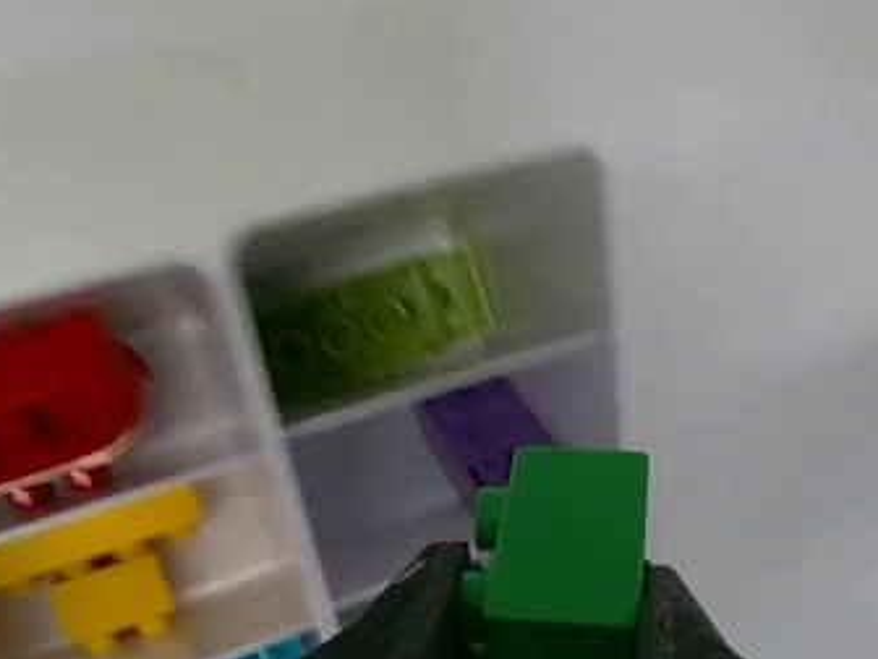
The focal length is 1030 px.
**If a divider is placed between the yellow lego @ column 126, row 597 and the purple lego @ column 474, row 427, on which side of it in the image does the yellow lego @ column 126, row 597 end up, left or right?**
Left.

**Does nudging the yellow lego @ column 126, row 597 on its right side, as the camera sees it, move it closer or farther, relative to the purple lego @ column 474, row 427?**
Farther.

